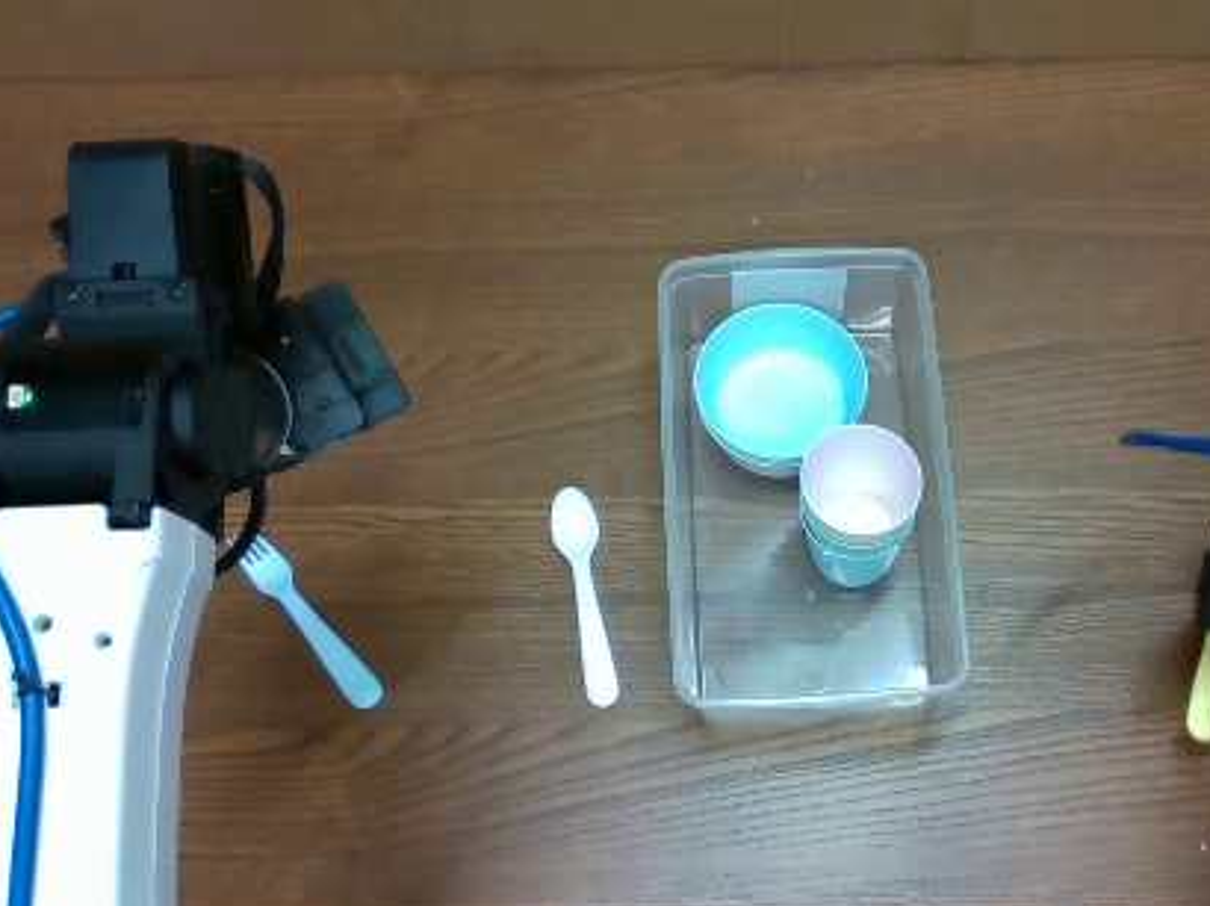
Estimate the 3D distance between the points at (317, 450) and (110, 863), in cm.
25.4
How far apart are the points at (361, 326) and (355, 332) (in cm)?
0.4
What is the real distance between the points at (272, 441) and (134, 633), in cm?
15.7
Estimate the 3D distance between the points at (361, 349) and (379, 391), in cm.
2.1
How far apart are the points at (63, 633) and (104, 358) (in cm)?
8.8
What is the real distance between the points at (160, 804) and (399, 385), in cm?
26.1
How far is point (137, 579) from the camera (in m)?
0.411
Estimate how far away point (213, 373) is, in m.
0.449
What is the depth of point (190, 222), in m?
0.489
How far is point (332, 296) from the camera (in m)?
0.629
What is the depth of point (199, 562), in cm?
44.2
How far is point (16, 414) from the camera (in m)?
0.419
